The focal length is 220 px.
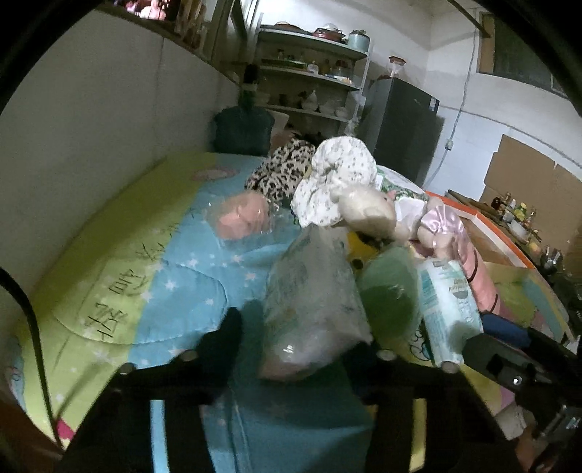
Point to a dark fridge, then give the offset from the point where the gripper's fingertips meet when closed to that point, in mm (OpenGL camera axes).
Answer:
(404, 120), offset (1013, 1206, -1386)

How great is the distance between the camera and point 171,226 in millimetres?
191

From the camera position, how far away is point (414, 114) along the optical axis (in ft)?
4.82

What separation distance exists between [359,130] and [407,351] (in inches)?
91.45

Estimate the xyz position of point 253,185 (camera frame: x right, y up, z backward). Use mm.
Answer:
(-38, 72, -228)

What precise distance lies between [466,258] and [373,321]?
0.389 feet

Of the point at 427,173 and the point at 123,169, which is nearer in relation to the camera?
the point at 123,169

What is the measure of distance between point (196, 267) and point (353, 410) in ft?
0.46

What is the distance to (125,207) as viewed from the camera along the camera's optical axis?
0.21m

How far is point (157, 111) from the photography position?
0.951ft

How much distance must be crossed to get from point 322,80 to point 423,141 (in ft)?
3.61

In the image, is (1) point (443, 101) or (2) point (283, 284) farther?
(1) point (443, 101)

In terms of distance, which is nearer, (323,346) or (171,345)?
(323,346)

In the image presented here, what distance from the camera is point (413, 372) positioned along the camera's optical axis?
66 millimetres

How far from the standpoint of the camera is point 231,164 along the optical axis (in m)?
0.37

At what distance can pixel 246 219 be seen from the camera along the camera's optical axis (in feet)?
0.51

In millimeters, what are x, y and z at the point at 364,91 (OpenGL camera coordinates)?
(760, 1640, -1717)

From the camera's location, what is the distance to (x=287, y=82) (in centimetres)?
158.4
